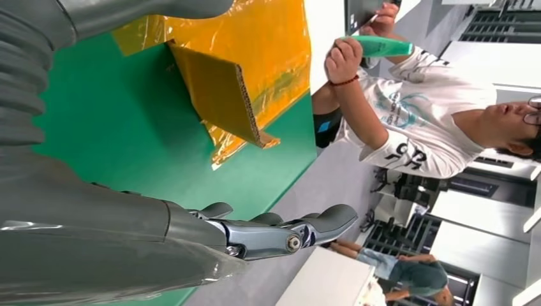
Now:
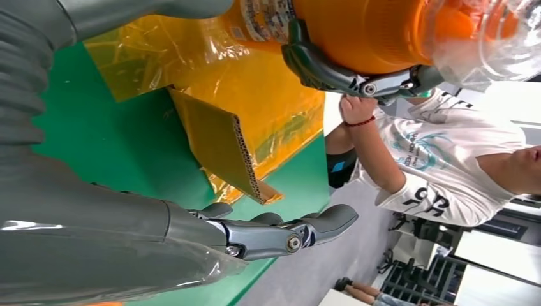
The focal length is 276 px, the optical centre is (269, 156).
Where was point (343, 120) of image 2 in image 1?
[328, 79]
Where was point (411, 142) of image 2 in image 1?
[393, 102]
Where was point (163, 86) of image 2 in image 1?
[165, 41]
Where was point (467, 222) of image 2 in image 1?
[441, 174]
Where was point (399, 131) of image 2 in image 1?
[381, 91]
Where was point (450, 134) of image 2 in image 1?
[428, 93]
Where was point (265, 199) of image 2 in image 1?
[264, 143]
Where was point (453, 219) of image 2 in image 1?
[430, 172]
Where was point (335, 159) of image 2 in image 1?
[321, 119]
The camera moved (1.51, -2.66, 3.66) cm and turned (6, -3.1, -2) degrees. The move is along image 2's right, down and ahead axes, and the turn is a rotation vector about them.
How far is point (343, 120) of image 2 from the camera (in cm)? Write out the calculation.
Match in image 1: (328, 79)
Lens distortion: small
Without the rotation = (328, 79) rotated by (-6, 3.1, 2) degrees = (344, 111)
Shift in y = 111 − 120 = -9 px, too small to triangulate
Depth by eye ≈ 72.3 cm
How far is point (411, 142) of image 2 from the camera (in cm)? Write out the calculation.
Match in image 1: (393, 102)
Lens distortion: small
Without the rotation = (393, 102) rotated by (-6, 3.1, 2) degrees = (411, 135)
Shift in y = 135 − 142 = -7 px, too small to triangulate
Depth by eye ≈ 92.0 cm
